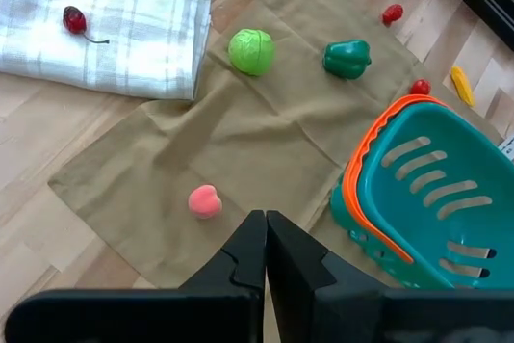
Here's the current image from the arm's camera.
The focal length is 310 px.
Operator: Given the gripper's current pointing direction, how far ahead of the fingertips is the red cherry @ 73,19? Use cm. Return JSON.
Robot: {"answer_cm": 22.2}
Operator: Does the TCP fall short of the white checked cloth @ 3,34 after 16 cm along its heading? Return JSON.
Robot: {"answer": true}
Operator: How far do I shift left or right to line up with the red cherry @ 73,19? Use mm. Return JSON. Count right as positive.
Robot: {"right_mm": -168}
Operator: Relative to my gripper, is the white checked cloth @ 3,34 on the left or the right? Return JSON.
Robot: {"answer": "left"}
